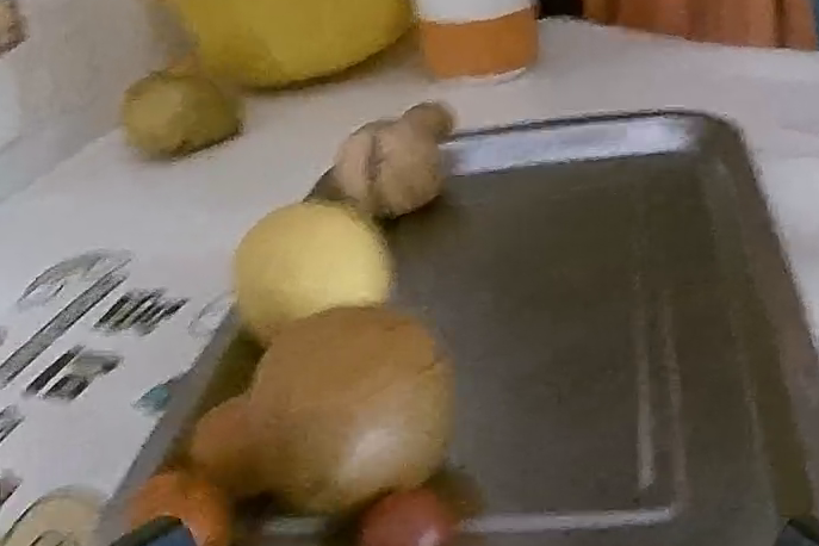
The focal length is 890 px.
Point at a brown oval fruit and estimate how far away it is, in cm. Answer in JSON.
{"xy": [354, 414], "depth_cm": 21.9}
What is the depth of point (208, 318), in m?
0.354
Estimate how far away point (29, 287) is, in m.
0.398
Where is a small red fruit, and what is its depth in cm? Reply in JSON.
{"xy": [405, 533], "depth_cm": 21.0}
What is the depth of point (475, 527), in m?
0.234
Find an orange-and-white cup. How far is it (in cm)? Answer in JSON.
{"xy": [475, 10], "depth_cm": 54.4}
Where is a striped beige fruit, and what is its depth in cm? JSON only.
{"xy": [395, 174], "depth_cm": 39.4}
